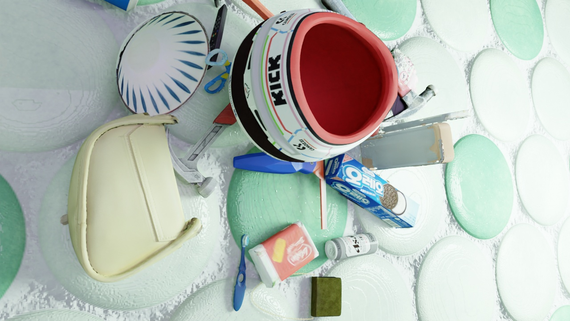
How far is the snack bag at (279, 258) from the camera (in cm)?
74.7
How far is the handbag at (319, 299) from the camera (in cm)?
76.2
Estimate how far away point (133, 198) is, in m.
0.57
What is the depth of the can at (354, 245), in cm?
81.9
